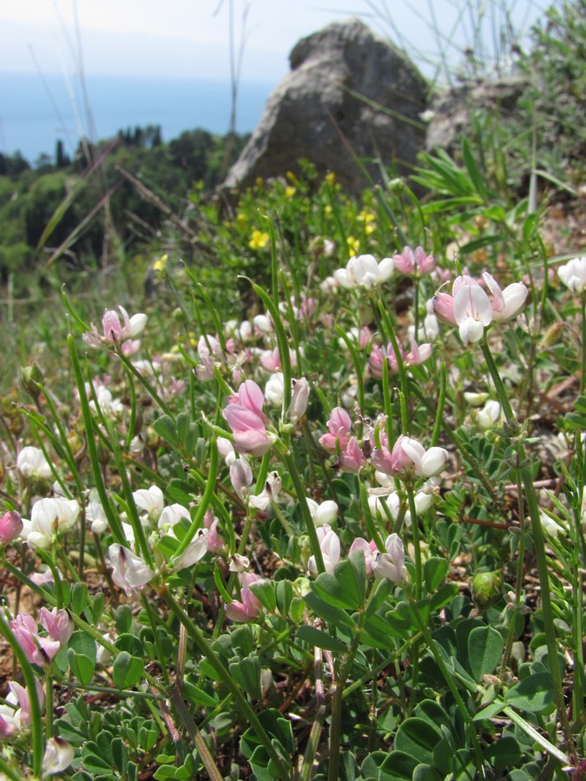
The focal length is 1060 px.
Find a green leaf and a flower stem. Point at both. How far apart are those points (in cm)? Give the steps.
Green leaf: at (484, 651), depth ~ 30.4 cm
Flower stem: at (536, 544), depth ~ 28.2 cm
Offset across the image ~ 3.5 cm
Depth offset = 30.4 - 28.2 = 2.2 cm
Straight-line distance = sqrt(offset across the image**2 + depth offset**2) = sqrt(3.5**2 + 2.2**2) = 4.1 cm
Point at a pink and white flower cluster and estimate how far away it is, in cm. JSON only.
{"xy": [370, 552], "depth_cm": 30.4}
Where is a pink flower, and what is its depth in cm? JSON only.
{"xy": [409, 458], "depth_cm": 29.7}
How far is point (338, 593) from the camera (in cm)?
28.0
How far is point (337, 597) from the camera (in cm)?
28.0
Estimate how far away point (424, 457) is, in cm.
29.7
